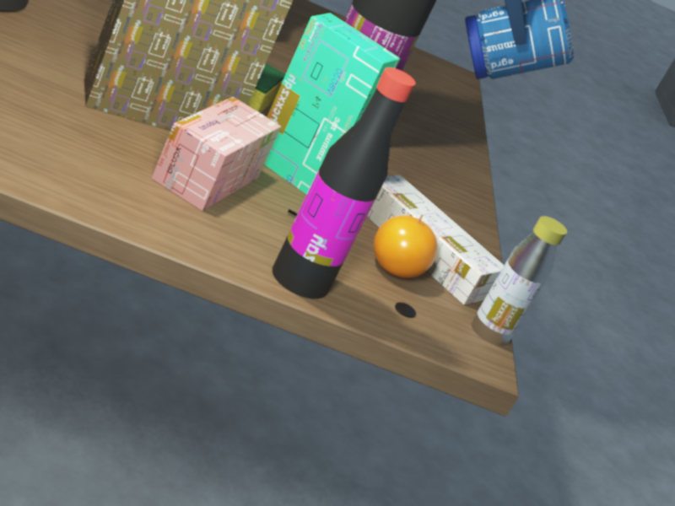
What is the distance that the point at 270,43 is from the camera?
54.37 inches

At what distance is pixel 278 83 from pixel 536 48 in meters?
0.324

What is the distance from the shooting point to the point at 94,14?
62.59 inches

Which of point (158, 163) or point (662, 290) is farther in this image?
point (662, 290)

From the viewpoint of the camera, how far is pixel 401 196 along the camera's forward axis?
1425mm

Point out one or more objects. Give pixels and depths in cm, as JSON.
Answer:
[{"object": "box", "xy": [215, 153], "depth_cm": 127.5}, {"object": "coin", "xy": [405, 309], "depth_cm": 130.4}]

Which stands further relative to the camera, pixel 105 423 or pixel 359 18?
pixel 105 423

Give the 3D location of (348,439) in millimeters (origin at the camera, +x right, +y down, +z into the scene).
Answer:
(19, 317, 2219)

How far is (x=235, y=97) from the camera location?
1410 mm

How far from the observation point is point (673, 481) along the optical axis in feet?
8.346

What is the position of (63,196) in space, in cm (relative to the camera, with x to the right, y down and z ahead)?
(-25.5, -5.3, 121.9)

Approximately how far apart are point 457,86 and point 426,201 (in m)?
0.518

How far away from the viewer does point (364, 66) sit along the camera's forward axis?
135.2 cm

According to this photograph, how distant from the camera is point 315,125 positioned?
139.9 centimetres

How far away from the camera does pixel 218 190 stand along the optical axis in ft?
4.297

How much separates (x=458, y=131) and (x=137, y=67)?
1.796ft

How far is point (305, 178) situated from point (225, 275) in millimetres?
235

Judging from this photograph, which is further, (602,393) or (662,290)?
(662,290)
